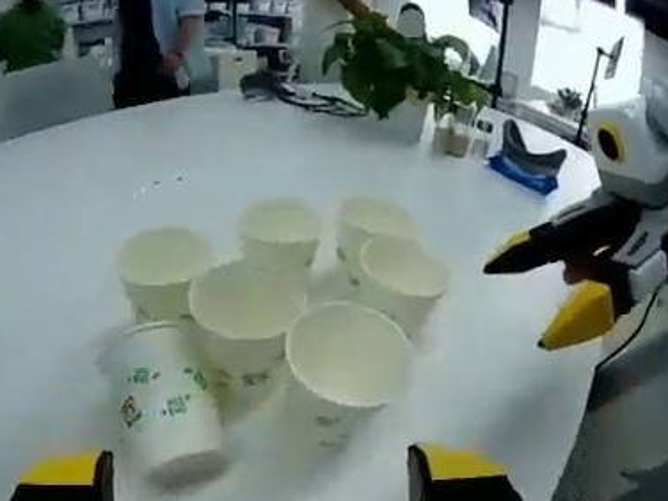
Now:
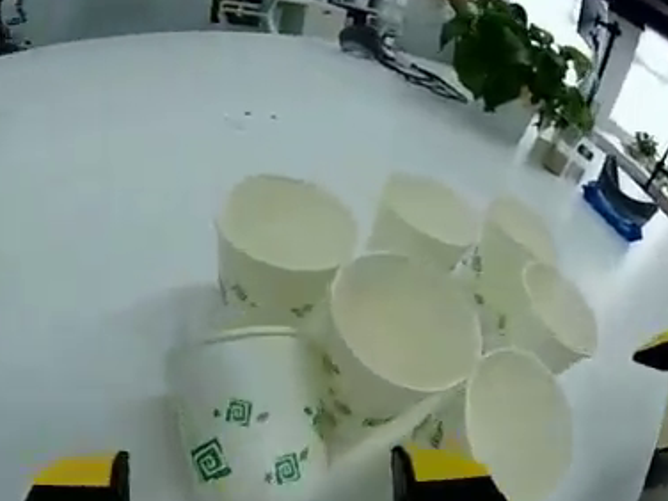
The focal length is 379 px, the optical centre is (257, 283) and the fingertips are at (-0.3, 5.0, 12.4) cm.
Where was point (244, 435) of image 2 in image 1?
[147, 390]
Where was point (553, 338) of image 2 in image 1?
[388, 290]
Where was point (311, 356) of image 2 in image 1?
[188, 338]
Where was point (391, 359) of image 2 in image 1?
[234, 325]
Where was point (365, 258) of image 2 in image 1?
[215, 267]
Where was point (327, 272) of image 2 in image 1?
[189, 282]
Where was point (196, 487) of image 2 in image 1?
[126, 432]
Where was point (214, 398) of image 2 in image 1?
[125, 372]
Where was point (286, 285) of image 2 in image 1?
[168, 297]
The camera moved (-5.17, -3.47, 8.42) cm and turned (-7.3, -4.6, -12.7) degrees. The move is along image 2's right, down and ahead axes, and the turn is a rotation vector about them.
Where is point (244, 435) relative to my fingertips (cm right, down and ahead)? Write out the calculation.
In image 1: (147, 390)
Lens distortion: small
Without the rotation = (147, 390) rotated by (7.3, 4.6, 12.7) degrees = (167, 316)
Disparity in y = 316 - 435 = -119 px
Pixels from centre = 316 - 283 = 33 px
Depth = (focal length * move down - pixels from centre * move ahead) / disparity = (379 * (-3.47) - 33 * 8.42) / (-119) = (-1315.13 - 277.86) / (-119) = -1592.99 / (-119) = 13.4 cm
Right of the camera ≈ -0.5 cm
Down from the camera ≈ 5.7 cm
Offset = (right, down, depth) - fingertips = (-0.5, 5.7, 13.4) - (-0.3, 5.0, 12.4) = (-0.2, 0.7, 1.0) cm
Is that point where the fingertips would close? maybe
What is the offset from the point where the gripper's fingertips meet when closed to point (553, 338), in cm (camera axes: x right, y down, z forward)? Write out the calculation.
In image 1: (388, 290)
Lens distortion: too large to triangulate
Estimated depth ≈ 16.1 cm
Right of the camera ≈ 16.4 cm
Down from the camera ≈ 3.1 cm
Offset = (right, down, depth) - fingertips = (16.4, 3.1, 16.1) - (-0.3, 5.0, 12.4) = (16.7, -1.9, 3.7) cm
Is that point where the fingertips would close? no
